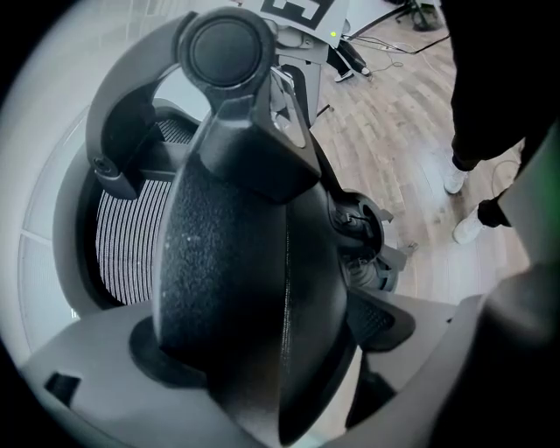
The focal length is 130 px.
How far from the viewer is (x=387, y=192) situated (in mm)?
784

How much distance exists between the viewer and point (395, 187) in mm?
740

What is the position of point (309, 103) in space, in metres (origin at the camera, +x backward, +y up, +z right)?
(-0.141, 0.164, 0.039)

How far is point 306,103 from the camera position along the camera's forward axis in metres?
0.141

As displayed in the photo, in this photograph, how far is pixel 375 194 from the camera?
2.807 ft

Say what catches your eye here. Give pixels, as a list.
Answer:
- backrest (131, 236)

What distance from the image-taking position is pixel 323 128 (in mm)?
1417

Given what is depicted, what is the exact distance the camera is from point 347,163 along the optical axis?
1.091 meters

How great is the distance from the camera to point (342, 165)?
1.140 m

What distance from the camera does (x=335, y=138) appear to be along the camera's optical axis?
1242 millimetres

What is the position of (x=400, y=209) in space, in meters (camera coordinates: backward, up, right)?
(-0.703, 0.097, 0.802)
